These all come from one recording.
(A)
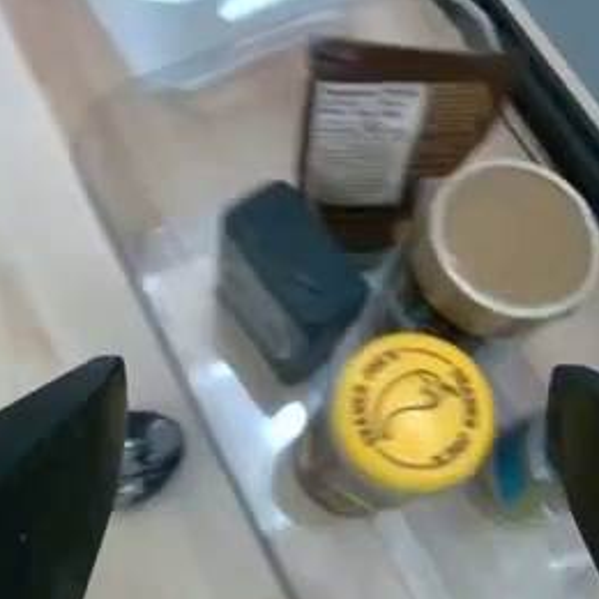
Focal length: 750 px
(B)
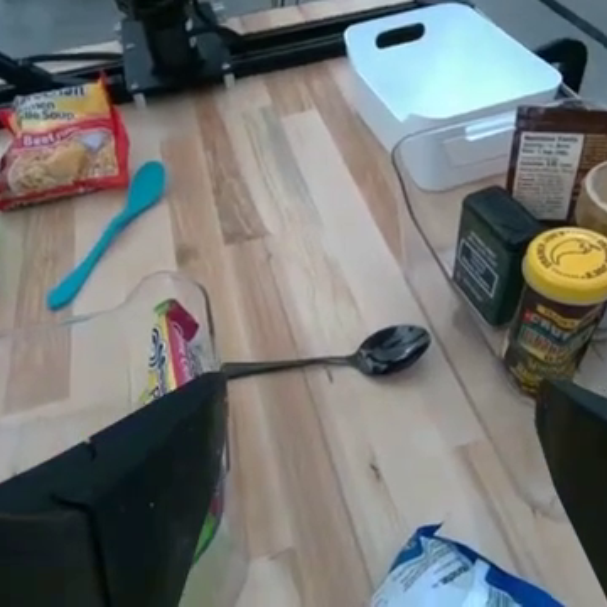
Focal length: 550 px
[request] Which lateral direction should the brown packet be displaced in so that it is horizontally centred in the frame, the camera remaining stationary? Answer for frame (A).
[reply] Left.
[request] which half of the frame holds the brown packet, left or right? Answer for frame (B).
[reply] Right.
